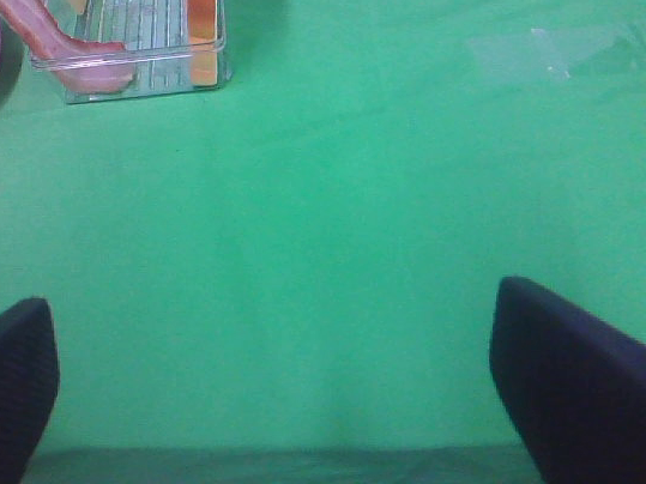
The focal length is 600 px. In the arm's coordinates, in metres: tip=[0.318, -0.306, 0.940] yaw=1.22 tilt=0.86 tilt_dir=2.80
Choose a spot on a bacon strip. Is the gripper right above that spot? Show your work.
Bacon strip: at (18, 4)
Going straight down, the gripper lands at: (257, 432)
Error right in the picture ≈ -0.154 m
Error up in the picture ≈ 0.251 m
Picture right, in the arm's axes = (cos(yaw), sin(yaw)) = (cos(1.22), sin(1.22)) = (0.344, 0.939)
Picture up, in the arm's axes = (-sin(yaw), cos(yaw)) = (-0.939, 0.344)
Move = error right · picture right + error up · picture up = -0.154 · (0.344, 0.939) + 0.251 · (-0.939, 0.344) = (-0.289, -0.058) m
New position = tip + move = (0.318, -0.306) + (-0.289, -0.058) = (0.029, -0.364) m
Distance to move = √((-0.289)² + (-0.058)²) = 0.295 m
Lined up (within 0.02 m)? 0.295 ≥ 0.02, so no
